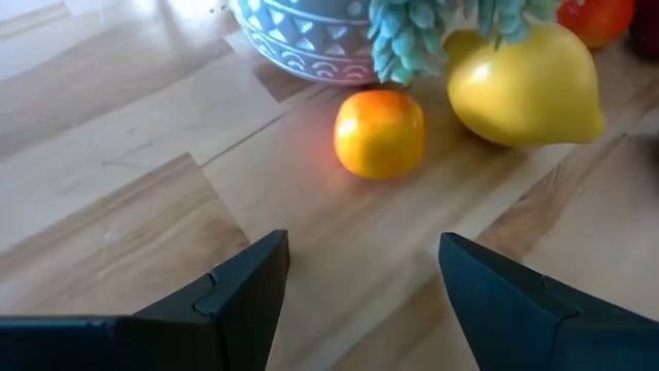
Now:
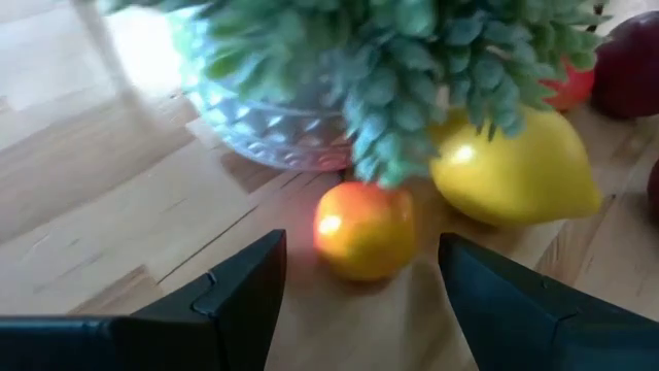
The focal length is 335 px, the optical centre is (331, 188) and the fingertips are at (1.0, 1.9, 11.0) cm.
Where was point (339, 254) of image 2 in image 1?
[353, 152]
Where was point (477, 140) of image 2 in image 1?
[492, 59]
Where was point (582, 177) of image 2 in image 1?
[588, 102]
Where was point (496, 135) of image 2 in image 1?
[502, 44]
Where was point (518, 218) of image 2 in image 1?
[523, 137]
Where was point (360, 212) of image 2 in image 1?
[374, 114]
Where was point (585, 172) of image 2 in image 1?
[592, 97]
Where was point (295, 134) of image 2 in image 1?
[323, 42]
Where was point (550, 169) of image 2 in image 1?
[558, 91]
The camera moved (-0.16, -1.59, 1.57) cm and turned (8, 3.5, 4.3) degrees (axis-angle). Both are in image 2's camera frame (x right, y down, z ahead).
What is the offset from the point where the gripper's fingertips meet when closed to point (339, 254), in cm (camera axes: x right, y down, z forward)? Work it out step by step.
Same point in image 1: (353, 152)
Lens distortion: small
Corrected for the turn = (353, 152) rotated by (-8, -3.5, -4.3) degrees = (331, 198)
Shift in y = 198 - 254 = -56 px
Pixels from centre = 198 - 188 = 10 px
Depth = (focal length × move down - pixels from centre × move ahead) / shift = (335 × (-1.59) - 10 × 1.57) / (-56) = (-532.65 - 15.7) / (-56) = -548.35 / (-56) = 9.8 cm
Right of the camera = (x - centre x) × depth / focal length = (339 - 331) × 9.8 / 335 = 0.2 cm
Down from the camera = (y - centre y) × depth / focal length = (254 - 188) × 9.8 / 335 = 1.9 cm
From the fingertips = (right, down, depth) - fingertips = (0.2, 1.9, 9.8) - (1.0, 1.9, 11.0) = (-0.8, 0.0, -1.2) cm
Between the fingers? yes
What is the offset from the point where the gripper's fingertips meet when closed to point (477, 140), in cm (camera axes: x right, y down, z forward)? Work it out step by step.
Same point in image 1: (492, 59)
Lens distortion: small
Corrected for the turn = (492, 59) rotated by (-8, -3.5, -4.3) degrees = (454, 103)
Shift in y = 103 - 140 = -37 px
Pixels from centre = 103 - 188 = -85 px
Depth = (focal length × move down - pixels from centre × move ahead) / shift = (335 × (-1.59) - (-85) × 1.57) / (-37) = (-532.65 - (-133.45)) / (-37) = -399.2 / (-37) = 10.8 cm
Right of the camera = (x - centre x) × depth / focal length = (477 - 331) × 10.8 / 335 = 4.7 cm
Down from the camera = (y - centre y) × depth / focal length = (140 - 188) × 10.8 / 335 = -1.5 cm
From the fingertips = (right, down, depth) - fingertips = (4.7, -1.5, 10.8) - (1.0, 1.9, 11.0) = (3.7, -3.4, -0.2) cm
Between the fingers? no
